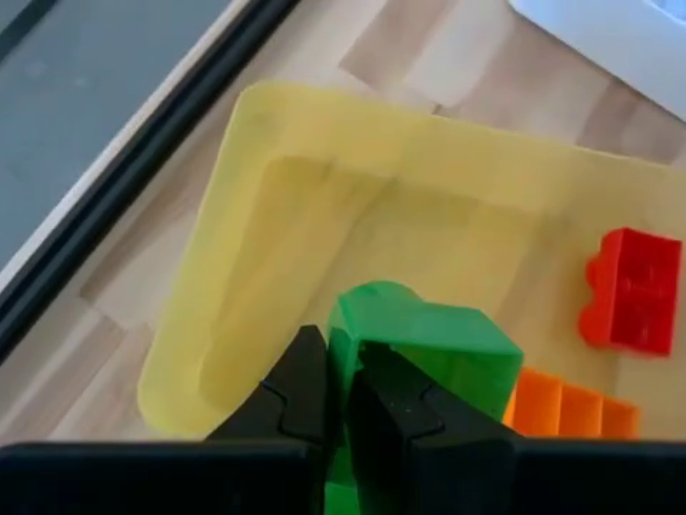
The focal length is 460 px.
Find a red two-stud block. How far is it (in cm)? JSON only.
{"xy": [633, 271], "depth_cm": 24.2}
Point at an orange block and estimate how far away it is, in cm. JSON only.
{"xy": [553, 408], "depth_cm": 22.0}
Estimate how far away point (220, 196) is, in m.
0.304
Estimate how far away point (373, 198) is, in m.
0.299
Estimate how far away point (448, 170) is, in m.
0.300
